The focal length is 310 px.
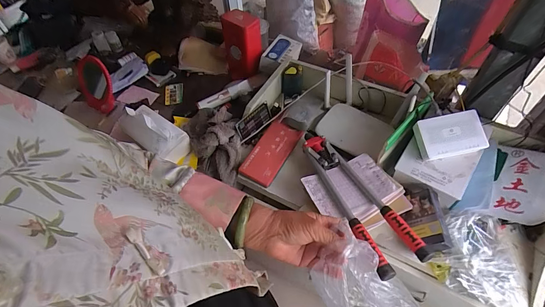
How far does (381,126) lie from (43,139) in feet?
2.375

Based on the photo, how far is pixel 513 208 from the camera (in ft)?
2.052

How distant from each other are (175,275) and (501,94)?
783 mm

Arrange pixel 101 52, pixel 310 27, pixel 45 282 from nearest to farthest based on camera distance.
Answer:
1. pixel 45 282
2. pixel 101 52
3. pixel 310 27

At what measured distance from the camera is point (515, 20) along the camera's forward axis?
24.05 inches

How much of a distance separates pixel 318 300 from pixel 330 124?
2.401 feet

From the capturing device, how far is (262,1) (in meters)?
2.028

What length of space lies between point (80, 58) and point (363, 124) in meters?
0.939

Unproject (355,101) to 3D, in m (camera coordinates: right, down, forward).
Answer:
(0.236, -0.148, 0.869)

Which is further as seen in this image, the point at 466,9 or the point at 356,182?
the point at 466,9

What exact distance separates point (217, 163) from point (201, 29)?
50.9cm

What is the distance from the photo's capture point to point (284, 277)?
1268 mm

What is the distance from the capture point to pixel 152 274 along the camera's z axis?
0.773 feet

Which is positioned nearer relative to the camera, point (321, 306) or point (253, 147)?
point (253, 147)

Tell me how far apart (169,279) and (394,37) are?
1283 millimetres

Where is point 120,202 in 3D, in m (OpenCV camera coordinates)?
(-0.131, 0.042, 0.264)

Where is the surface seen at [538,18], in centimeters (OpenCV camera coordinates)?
(49.2, -25.0, 56.8)

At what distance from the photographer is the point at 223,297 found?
263 mm

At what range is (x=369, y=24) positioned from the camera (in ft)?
5.201

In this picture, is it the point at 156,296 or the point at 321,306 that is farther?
the point at 321,306

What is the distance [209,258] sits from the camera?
0.282 m

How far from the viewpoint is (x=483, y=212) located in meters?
0.644

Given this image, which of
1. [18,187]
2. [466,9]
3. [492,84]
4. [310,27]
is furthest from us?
[310,27]
